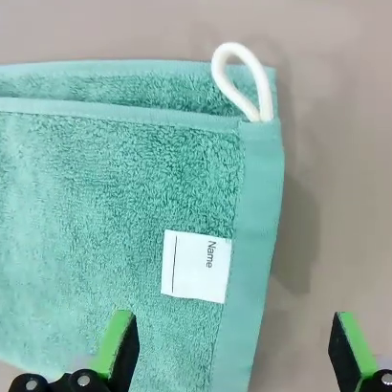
The mint green towel at (x=76, y=215) — depth? I need it in inches. 6.7 in.
I'd like the distance from the camera to the white label at (x=197, y=267). I need it in inches. 6.3 in.
please estimate depth for the spot at (x=40, y=83)
I need it in inches. 6.3 in.
how much deeper in the frame is the spot at (x=44, y=230) than the spot at (x=259, y=190)
I need it in inches. 1.2 in.
How far back from the lens is the spot at (x=133, y=80)? I need it in inches. 6.0 in.
